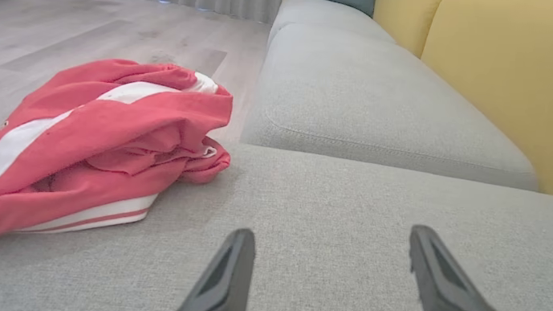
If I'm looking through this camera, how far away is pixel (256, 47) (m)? 2.758m
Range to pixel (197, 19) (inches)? 127.6in
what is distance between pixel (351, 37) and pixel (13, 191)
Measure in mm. 1298mm
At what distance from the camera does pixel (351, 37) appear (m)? 1.424m
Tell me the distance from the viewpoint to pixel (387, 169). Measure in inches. 18.9in
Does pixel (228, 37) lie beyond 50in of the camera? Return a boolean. true
